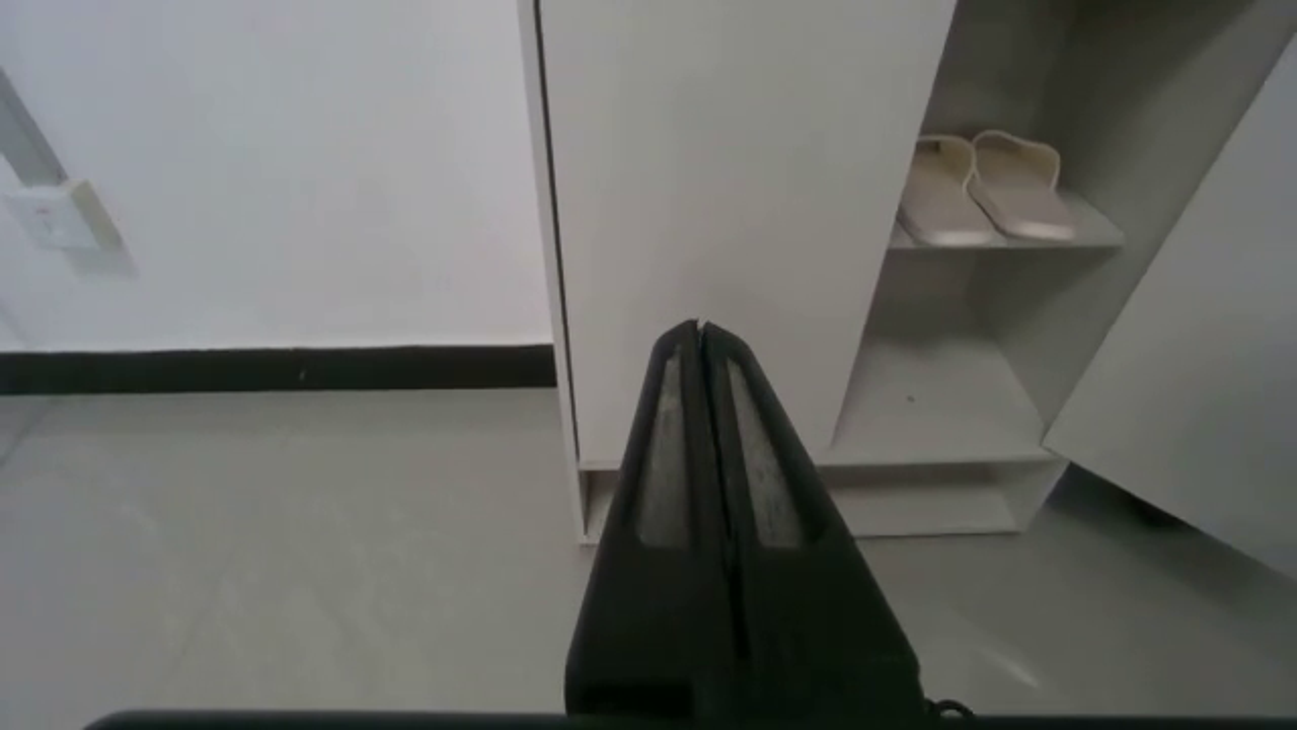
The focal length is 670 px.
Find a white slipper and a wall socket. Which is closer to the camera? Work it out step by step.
White slipper: at (1016, 163), depth ≈ 66.7 cm
Wall socket: at (61, 213), depth ≈ 75.9 cm
Depths: 66.7 < 75.9
Answer: white slipper
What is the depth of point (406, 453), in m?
0.876
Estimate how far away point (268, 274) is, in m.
0.839
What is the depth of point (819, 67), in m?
0.433
